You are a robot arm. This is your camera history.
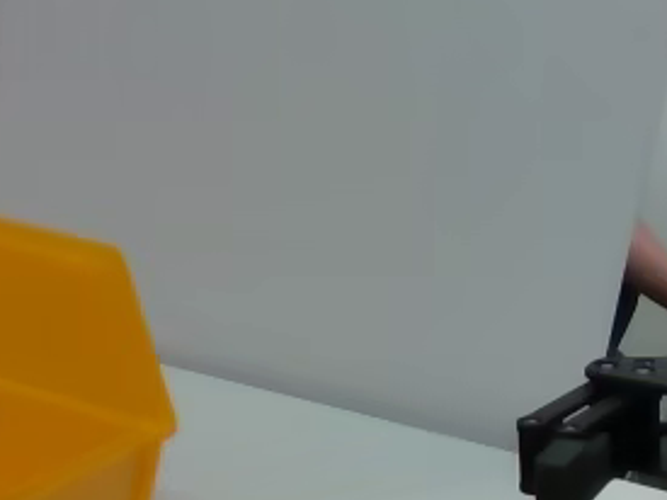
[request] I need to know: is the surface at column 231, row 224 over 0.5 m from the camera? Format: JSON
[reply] {"estimate": true}
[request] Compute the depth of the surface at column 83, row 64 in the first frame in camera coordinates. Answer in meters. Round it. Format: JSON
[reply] {"estimate_m": 0.87}
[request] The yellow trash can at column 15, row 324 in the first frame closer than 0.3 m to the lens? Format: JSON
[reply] {"estimate": false}
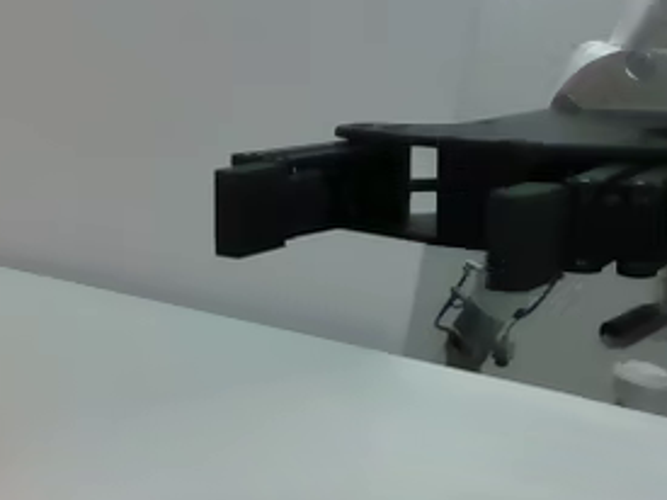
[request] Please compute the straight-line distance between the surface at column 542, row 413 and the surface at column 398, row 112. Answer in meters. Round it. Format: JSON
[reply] {"estimate_m": 0.17}
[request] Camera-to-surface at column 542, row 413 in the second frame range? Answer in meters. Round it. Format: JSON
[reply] {"estimate_m": 0.71}
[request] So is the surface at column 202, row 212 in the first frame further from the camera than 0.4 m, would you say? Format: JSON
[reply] {"estimate": true}
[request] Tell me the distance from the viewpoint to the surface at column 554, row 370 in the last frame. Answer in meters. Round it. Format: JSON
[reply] {"estimate_m": 2.40}
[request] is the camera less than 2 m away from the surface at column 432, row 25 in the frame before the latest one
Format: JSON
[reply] {"estimate": true}
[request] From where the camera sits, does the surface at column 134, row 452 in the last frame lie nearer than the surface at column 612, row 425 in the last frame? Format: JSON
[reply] {"estimate": true}
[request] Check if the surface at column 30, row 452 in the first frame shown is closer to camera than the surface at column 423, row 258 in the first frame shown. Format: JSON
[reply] {"estimate": true}
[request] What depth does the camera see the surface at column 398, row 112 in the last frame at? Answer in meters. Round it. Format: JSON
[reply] {"estimate_m": 0.76}
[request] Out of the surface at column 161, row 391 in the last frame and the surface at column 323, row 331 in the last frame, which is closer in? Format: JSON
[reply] {"estimate": "surface at column 161, row 391 in the last frame"}
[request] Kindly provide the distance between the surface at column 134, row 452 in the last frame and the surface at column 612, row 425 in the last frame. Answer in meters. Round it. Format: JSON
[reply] {"estimate_m": 0.26}
